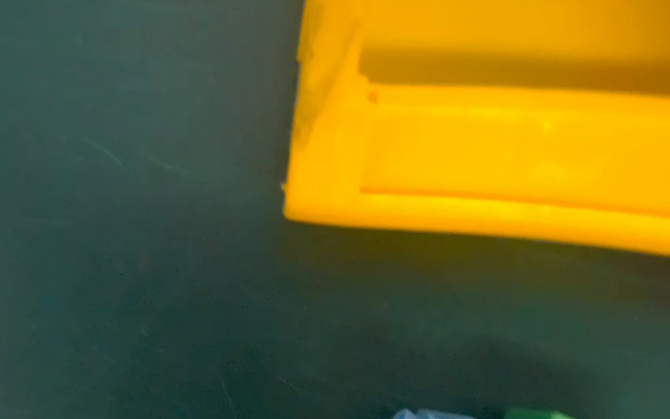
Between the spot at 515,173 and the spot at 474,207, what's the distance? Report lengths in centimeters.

1.1 centimeters

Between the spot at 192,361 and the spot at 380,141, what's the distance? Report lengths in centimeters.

7.3 centimeters

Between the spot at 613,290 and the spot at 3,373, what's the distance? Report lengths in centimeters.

17.7 centimeters

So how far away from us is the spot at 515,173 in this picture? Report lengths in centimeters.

11.7 centimeters

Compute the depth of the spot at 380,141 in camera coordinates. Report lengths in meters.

0.111 meters

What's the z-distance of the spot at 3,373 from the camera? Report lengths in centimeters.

11.5 centimeters

